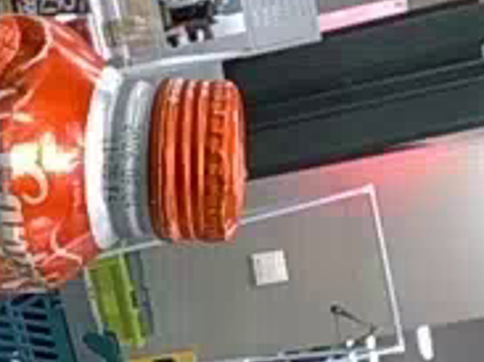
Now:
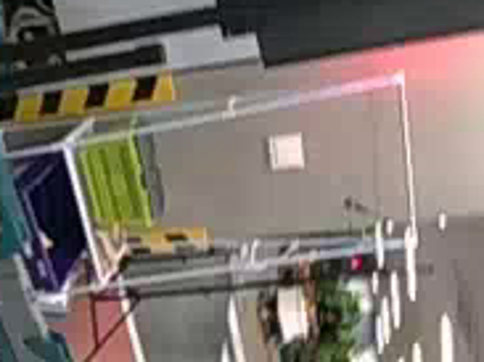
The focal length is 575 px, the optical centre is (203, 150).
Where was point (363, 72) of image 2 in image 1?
[336, 188]
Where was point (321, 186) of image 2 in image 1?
[306, 298]
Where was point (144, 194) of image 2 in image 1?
[135, 313]
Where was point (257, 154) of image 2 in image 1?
[243, 272]
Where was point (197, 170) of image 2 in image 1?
[184, 290]
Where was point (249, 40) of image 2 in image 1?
hidden
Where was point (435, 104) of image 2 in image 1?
[404, 214]
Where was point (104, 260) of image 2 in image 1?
out of view
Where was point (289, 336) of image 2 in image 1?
out of view
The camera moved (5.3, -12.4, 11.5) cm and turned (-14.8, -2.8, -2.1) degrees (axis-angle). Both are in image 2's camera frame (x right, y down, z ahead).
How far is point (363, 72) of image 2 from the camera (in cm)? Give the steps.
In image 1: (336, 188)
Lens distortion: small
With the camera's turn undone = (336, 188) rotated by (14.8, 2.8, 2.1) degrees = (370, 43)
Disparity in y = 43 - 72 = -29 px
Pixels from centre = 43 - 150 = -107 px
Depth = (focal length × move down - pixels from centre × move ahead) / disparity = (575 × (-12.4) - (-107) × 11.5) / (-29) = (-7130 - (-1230.5)) / (-29) = -5899.5 / (-29) = 203.4 cm
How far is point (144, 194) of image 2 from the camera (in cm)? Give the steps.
In image 1: (135, 313)
Lens distortion: small
With the camera's turn undone = (135, 313) rotated by (14.8, 2.8, 2.1) degrees = (162, 158)
Disparity in y = 158 - 194 = -36 px
Pixels from centre = 158 - 150 = 8 px
Depth = (focal length × move down - pixels from centre × move ahead) / disparity = (575 × (-12.4) - 8 × 11.5) / (-36) = (-7130 - 92) / (-36) = -7222 / (-36) = 200.6 cm
